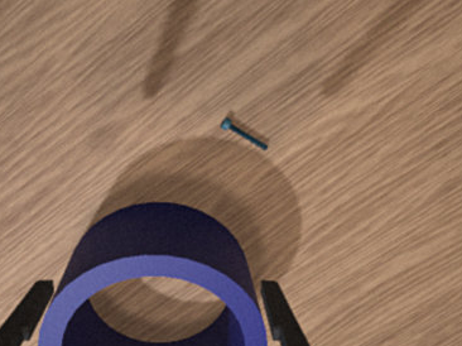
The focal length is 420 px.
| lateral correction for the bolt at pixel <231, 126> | Right. |
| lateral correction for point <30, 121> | Left. |
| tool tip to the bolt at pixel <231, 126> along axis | 7 cm. |
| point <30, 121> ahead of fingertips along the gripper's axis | 7 cm. |
